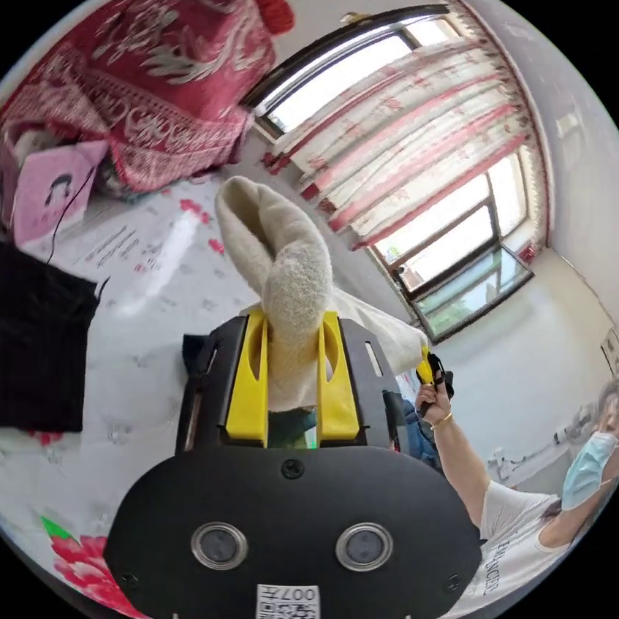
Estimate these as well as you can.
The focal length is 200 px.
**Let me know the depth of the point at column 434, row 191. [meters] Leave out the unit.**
1.129

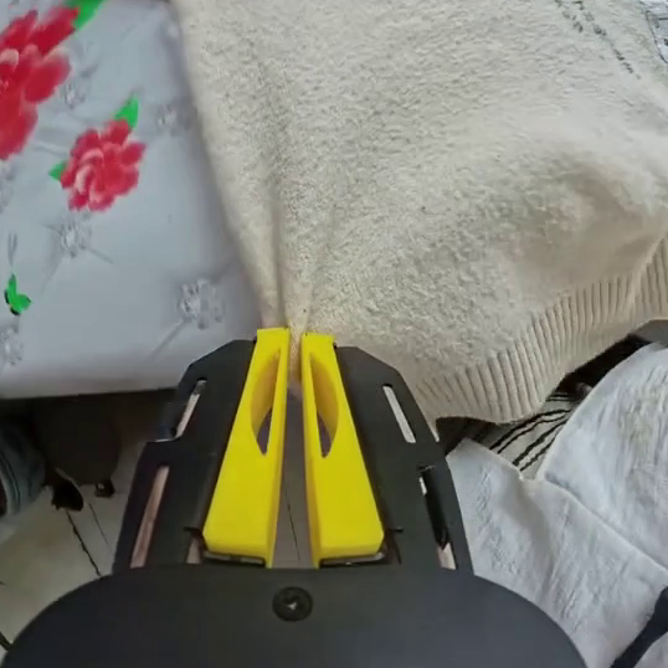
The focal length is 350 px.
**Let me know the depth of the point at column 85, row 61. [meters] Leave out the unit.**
0.185

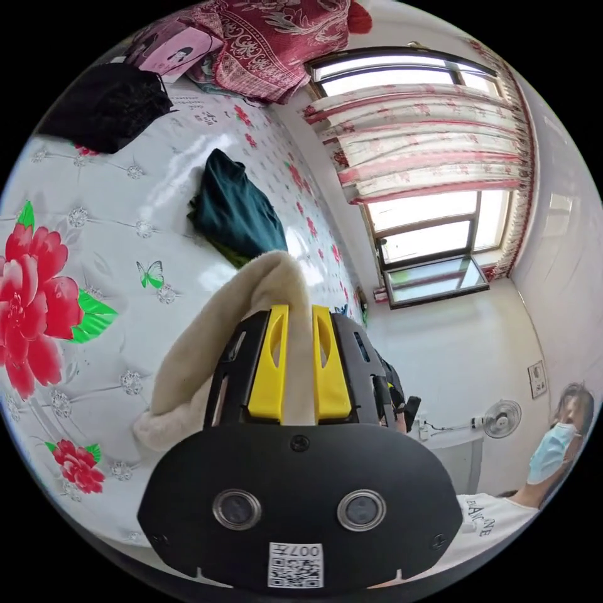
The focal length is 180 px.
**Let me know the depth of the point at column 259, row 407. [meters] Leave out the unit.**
0.061

